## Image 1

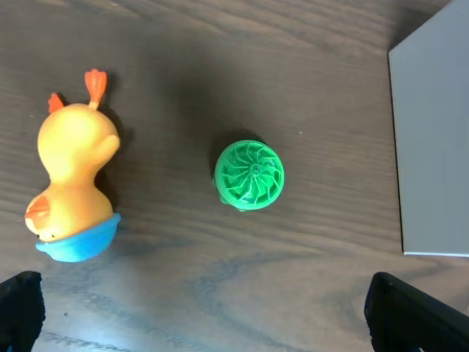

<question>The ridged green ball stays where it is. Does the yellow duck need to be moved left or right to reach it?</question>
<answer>right</answer>
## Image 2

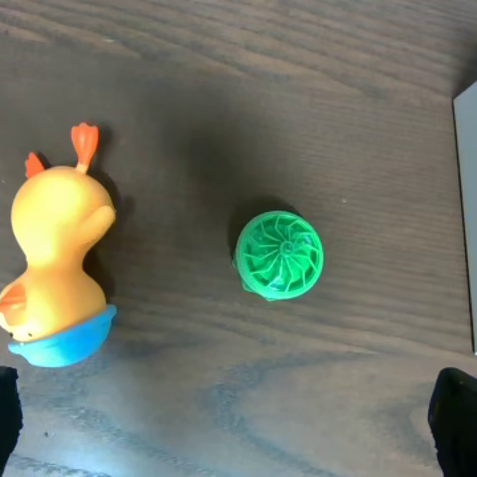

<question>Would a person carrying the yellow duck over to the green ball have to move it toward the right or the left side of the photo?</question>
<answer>right</answer>
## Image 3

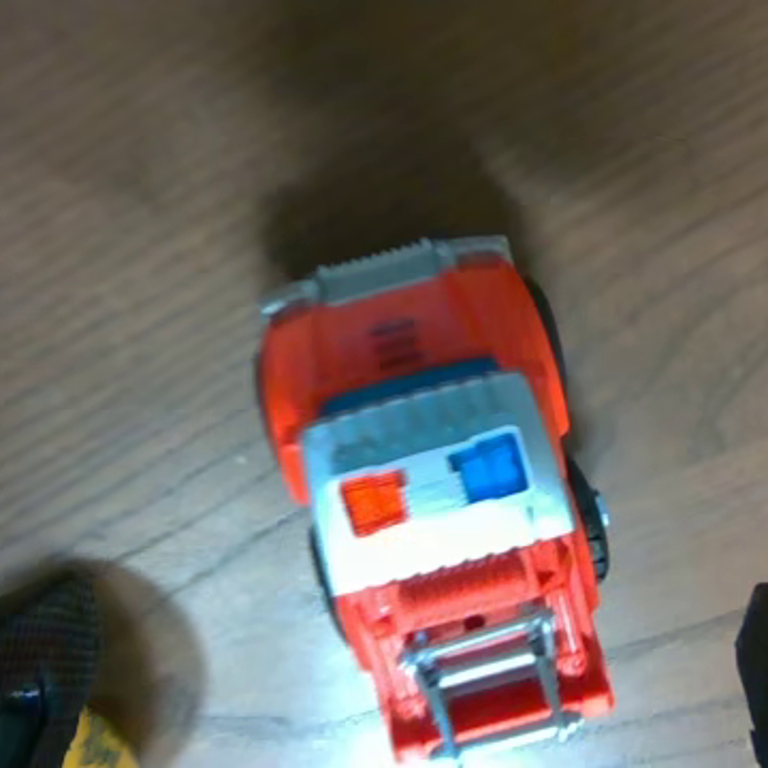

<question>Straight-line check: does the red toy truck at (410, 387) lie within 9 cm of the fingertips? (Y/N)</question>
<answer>Y</answer>
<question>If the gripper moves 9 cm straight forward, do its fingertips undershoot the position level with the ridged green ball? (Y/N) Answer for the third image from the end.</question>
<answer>Y</answer>
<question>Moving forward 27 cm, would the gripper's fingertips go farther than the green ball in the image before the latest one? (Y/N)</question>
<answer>Y</answer>
